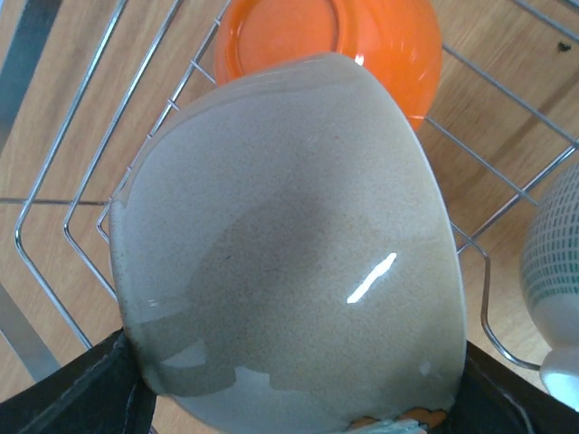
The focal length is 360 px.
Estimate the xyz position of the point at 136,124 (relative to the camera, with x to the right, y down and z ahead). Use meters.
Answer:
(-0.122, -0.073, 0.286)

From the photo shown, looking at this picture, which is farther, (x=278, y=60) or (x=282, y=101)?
(x=278, y=60)

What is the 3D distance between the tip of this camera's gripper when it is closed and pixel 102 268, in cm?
28.2

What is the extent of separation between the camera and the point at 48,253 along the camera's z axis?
0.350m

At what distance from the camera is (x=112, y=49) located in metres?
0.287

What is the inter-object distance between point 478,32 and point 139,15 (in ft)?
0.785

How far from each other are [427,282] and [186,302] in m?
0.047

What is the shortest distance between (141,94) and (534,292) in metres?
0.284

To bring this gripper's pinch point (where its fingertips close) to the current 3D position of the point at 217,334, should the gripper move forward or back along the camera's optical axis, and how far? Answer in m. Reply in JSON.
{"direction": "back", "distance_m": 0.026}

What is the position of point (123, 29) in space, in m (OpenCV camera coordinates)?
(-0.130, -0.148, 0.280)

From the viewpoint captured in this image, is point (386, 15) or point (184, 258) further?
point (386, 15)

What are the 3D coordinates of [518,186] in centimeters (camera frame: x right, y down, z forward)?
(12.3, -1.5, 18.6)

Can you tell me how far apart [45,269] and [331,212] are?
0.388 metres

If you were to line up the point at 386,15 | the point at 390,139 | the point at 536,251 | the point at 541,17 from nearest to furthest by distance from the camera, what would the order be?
the point at 390,139
the point at 536,251
the point at 386,15
the point at 541,17

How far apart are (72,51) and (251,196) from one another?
1.075ft

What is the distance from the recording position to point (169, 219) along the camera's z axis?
0.074 metres

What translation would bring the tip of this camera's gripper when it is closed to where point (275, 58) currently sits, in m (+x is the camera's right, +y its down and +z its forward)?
(-0.005, -0.100, 0.053)

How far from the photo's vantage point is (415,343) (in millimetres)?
66

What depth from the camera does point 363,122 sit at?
0.222 ft

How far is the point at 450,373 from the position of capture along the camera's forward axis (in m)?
0.070

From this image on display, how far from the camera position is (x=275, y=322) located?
66mm

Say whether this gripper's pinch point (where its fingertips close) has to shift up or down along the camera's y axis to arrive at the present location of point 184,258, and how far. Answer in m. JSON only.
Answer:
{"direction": "up", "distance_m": 0.025}

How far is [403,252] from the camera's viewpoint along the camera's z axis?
65mm

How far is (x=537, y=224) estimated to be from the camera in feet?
0.390

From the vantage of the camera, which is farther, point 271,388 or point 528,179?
point 528,179

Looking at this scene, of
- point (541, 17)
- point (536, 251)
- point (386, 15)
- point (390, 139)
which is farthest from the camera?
point (541, 17)

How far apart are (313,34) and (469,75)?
0.331 feet
